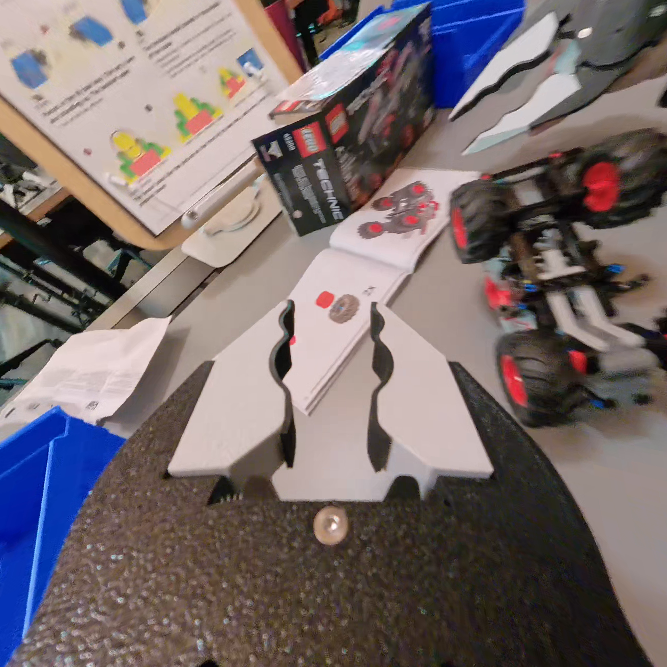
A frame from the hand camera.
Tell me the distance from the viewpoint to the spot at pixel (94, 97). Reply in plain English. In camera coordinates, the spot at pixel (94, 97) has a depth of 12.1 inches.
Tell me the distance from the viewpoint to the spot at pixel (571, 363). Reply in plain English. In camera coordinates, the spot at pixel (571, 363) has a depth of 5.5 inches.
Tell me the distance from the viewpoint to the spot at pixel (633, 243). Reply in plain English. In camera coordinates, the spot at pixel (633, 243) has a depth of 10.2 inches.
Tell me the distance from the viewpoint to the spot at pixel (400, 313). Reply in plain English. In camera coordinates, the spot at pixel (400, 313) has a depth of 12.0 inches.
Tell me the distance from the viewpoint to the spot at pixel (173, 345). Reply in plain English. In camera coordinates, the spot at pixel (173, 345) has a depth of 15.7 inches.
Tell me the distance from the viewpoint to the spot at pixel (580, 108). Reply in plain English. In camera coordinates, the spot at pixel (580, 108) has a depth of 9.9 inches.
